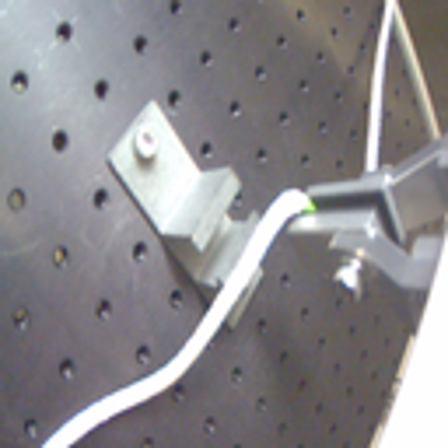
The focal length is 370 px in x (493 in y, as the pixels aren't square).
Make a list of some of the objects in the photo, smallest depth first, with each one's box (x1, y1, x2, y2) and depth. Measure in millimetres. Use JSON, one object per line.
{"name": "metal screw", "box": [133, 126, 158, 161], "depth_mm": 146}
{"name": "silver metal bracket", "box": [108, 102, 262, 329], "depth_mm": 154}

